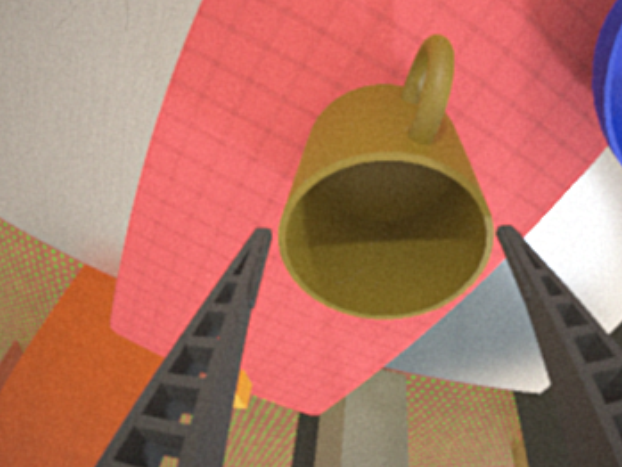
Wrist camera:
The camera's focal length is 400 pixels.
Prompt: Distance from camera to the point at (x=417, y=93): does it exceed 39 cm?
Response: no

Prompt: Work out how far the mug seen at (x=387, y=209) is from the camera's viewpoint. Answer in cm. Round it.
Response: 23 cm from the camera.

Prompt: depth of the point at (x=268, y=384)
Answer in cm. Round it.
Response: 39 cm.

